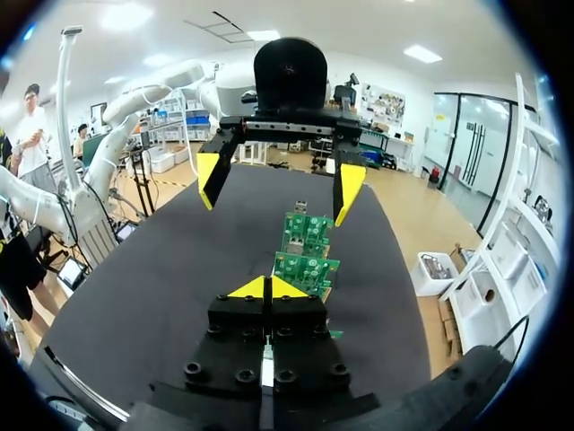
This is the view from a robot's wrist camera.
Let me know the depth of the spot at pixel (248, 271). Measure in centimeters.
Around 33.7 cm.

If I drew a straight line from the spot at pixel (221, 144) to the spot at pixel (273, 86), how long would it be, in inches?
Around 2.8 in.

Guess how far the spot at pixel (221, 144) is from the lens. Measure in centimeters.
Around 14.2 cm.

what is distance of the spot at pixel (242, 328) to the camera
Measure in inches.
Around 2.7 in.

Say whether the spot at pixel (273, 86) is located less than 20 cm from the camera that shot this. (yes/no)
Yes.

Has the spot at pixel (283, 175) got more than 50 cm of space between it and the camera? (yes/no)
Yes.

